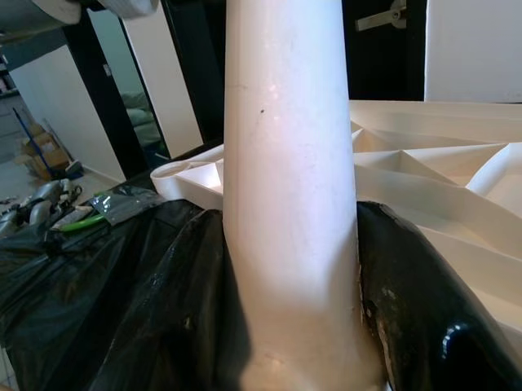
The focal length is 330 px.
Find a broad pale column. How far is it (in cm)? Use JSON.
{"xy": [290, 228], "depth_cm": 7.1}
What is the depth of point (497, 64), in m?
0.52
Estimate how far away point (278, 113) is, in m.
0.07
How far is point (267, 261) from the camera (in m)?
0.07
